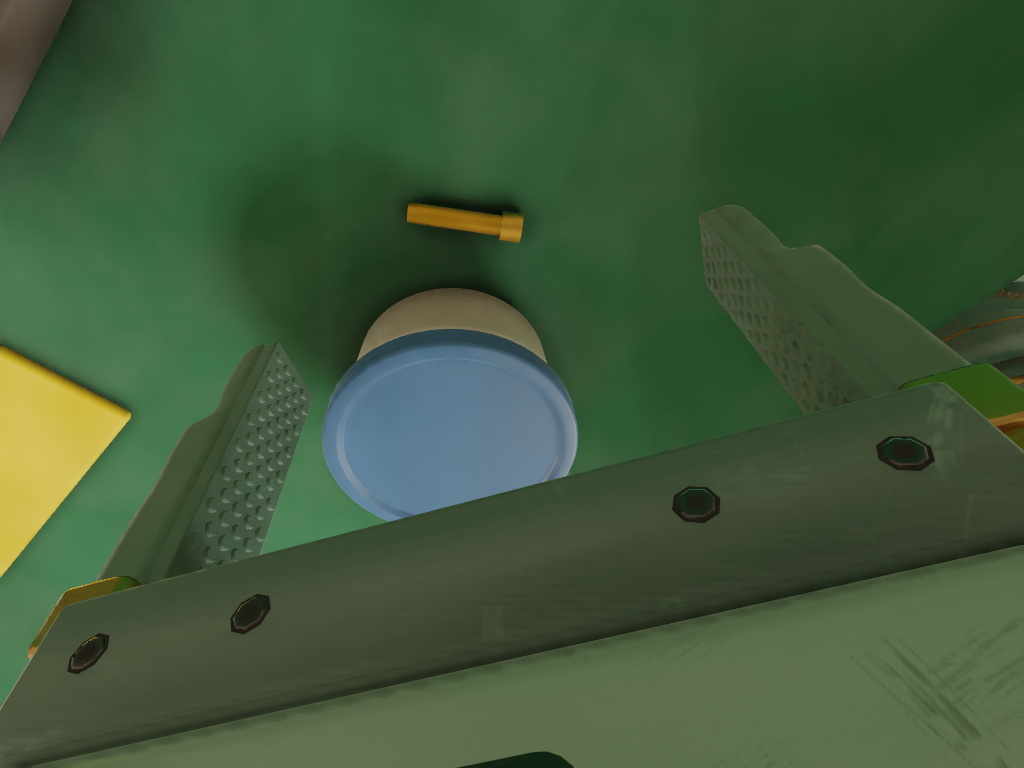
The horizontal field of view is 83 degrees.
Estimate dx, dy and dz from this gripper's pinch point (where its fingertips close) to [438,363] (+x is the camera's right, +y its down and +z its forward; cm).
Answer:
(-1.7, 1.3, 2.9)

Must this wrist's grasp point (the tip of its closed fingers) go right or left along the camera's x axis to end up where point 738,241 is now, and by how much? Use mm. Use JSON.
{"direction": "right", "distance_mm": 54}

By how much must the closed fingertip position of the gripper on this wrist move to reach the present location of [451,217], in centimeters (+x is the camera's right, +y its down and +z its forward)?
(-1.5, -3.8, 4.4)

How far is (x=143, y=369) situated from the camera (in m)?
0.23

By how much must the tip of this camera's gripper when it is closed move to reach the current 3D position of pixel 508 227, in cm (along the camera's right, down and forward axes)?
(0.4, -3.4, 4.5)

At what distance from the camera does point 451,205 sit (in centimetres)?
20.0

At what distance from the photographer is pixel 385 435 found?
0.20 metres

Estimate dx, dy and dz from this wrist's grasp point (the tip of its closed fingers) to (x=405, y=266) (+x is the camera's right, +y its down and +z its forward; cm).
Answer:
(-3.4, -2.4, 6.1)

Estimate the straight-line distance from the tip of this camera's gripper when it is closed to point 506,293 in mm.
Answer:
72

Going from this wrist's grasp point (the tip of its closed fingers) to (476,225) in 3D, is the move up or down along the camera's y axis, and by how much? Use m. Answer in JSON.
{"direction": "up", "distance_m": 0.035}

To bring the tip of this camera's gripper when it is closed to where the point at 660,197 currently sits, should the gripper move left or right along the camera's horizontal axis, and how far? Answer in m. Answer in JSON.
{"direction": "right", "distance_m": 0.058}

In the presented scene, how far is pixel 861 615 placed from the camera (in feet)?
0.15

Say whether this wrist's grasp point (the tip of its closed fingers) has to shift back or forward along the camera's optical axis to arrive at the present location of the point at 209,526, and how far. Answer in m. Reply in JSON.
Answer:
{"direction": "back", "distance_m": 0.046}

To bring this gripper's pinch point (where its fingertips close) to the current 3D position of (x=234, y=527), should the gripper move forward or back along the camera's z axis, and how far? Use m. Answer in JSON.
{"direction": "back", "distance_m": 0.038}

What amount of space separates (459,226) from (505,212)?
0.02 meters

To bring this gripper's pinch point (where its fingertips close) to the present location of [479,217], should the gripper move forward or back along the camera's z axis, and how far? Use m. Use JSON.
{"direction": "forward", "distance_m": 0.045}

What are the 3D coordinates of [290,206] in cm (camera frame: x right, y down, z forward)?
(-7.5, -6.0, 19.6)

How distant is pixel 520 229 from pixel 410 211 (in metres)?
0.04

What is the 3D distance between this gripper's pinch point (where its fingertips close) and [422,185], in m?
0.07
